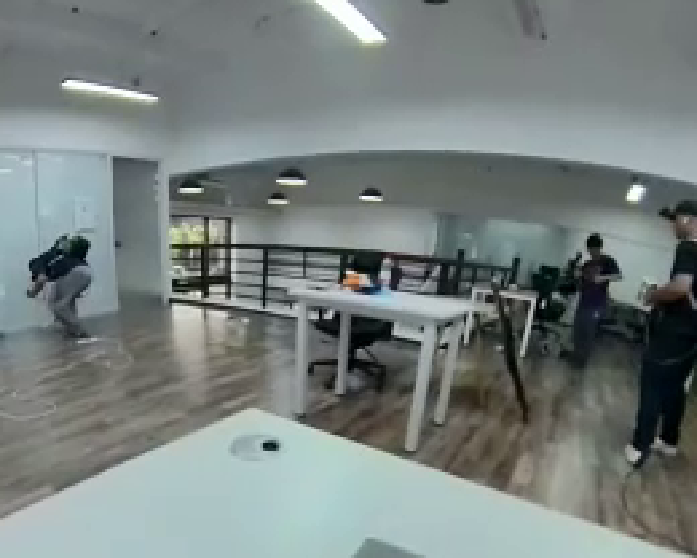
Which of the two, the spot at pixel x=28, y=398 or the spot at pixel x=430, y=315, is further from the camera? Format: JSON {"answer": "spot at pixel x=28, y=398"}
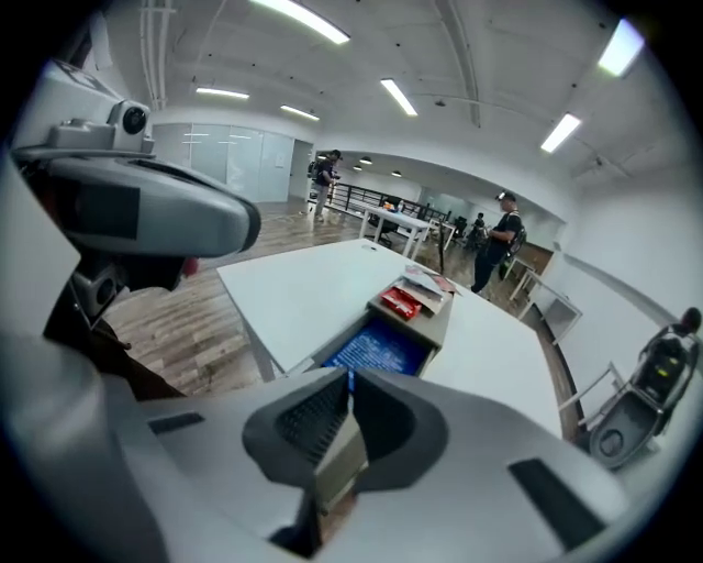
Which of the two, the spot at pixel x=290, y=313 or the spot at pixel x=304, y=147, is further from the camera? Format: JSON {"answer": "spot at pixel x=304, y=147"}
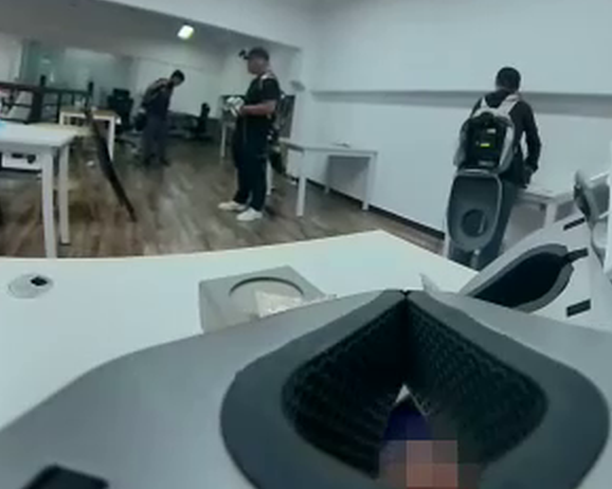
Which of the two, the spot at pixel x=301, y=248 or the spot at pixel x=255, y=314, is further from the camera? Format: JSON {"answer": "spot at pixel x=301, y=248"}
